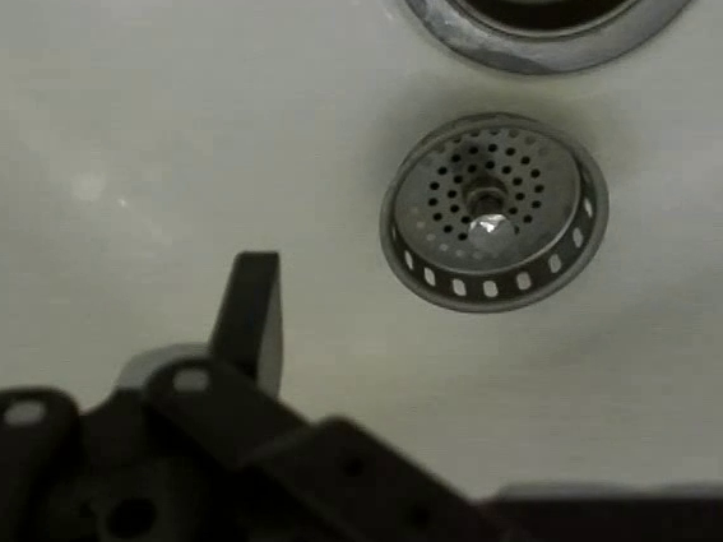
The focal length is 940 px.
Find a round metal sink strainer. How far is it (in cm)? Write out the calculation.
Location: (494, 200)
Endpoints: (400, 170), (586, 263)
Size in pixels = √((586 − 400)² + (263 − 170)²) = 208 px
Actual size ≈ 8.0 cm
Distance = focal length × actual size ÷ size in pixels = 940 × 8.0 ÷ 208 = 36.2 cm
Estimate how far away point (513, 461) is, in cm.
41.7
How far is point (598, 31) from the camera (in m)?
0.337
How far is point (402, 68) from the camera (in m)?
0.346
